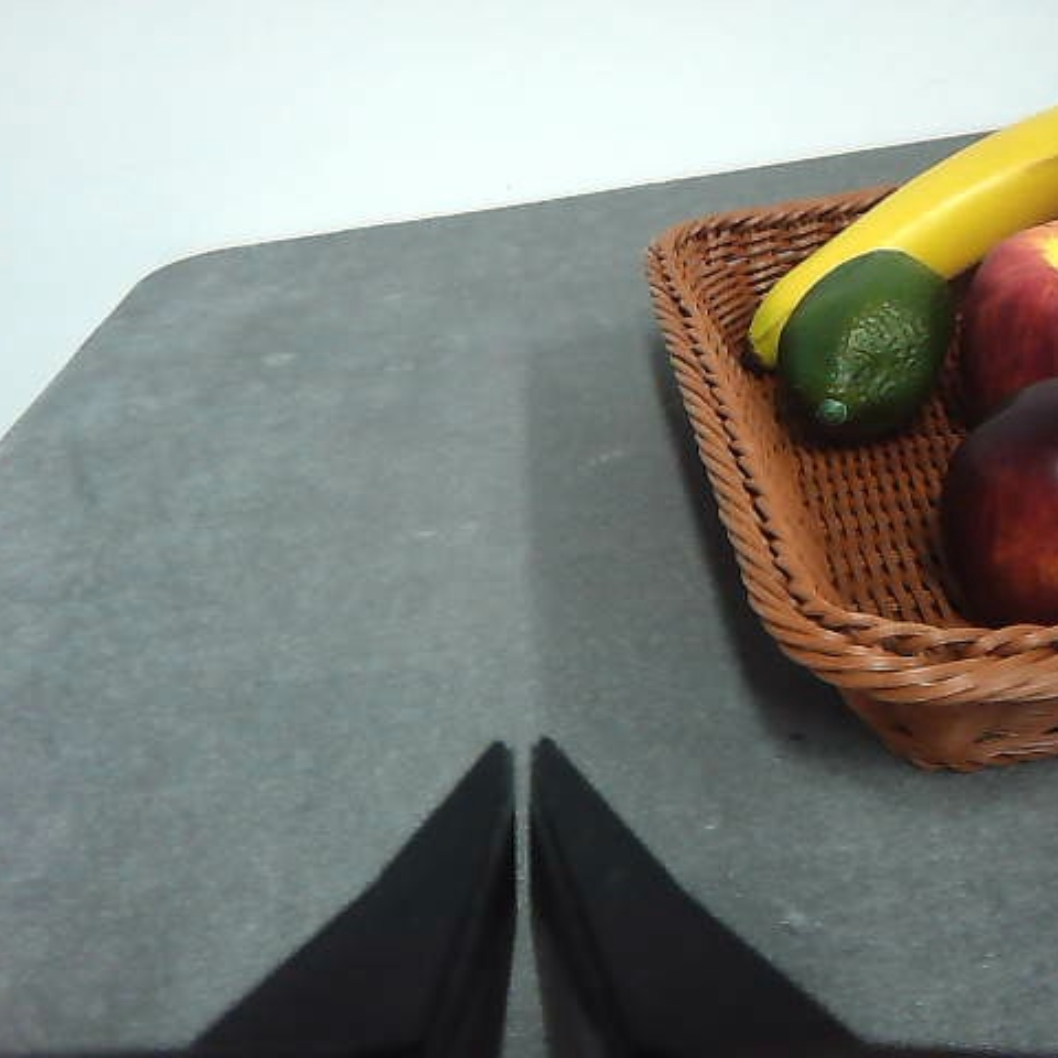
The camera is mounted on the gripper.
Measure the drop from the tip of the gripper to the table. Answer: About 11.4 centimetres.
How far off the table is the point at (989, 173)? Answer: About 8.0 centimetres.
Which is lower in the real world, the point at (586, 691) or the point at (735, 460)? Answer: The point at (586, 691).
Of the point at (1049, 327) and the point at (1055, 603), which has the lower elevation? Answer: The point at (1055, 603).
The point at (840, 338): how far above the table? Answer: About 5.6 centimetres.
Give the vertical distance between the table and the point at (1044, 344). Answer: About 6.0 centimetres.
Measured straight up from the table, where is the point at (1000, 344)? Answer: About 5.6 centimetres.
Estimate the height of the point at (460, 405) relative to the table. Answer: About 0.0 centimetres.
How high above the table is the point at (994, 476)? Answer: About 5.6 centimetres.
